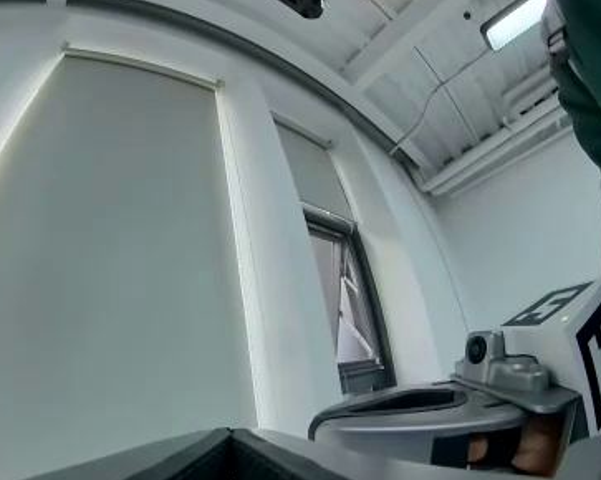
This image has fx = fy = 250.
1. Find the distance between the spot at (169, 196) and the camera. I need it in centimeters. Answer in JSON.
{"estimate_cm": 69.6}
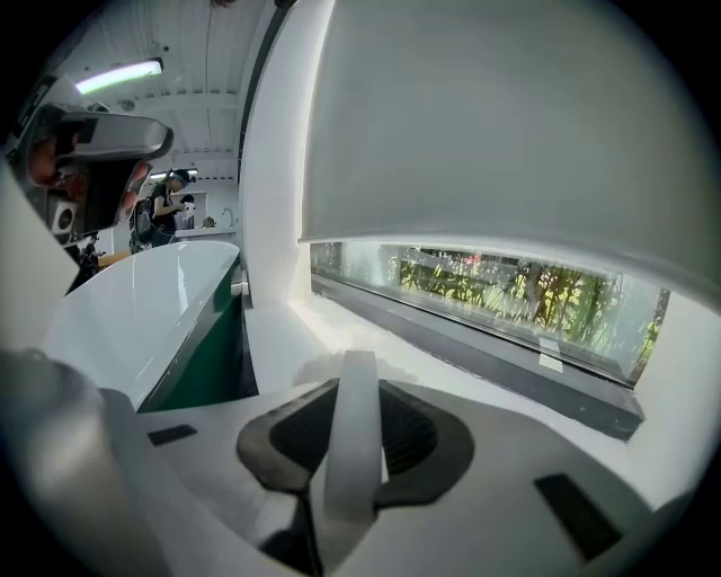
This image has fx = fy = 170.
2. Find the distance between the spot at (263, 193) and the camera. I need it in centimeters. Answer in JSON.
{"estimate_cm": 41.0}
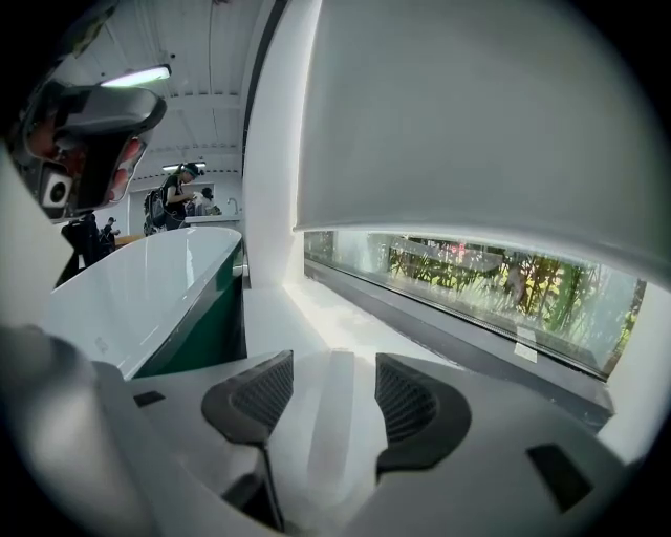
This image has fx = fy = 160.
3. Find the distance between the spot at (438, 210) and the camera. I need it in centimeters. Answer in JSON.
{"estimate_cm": 13.3}
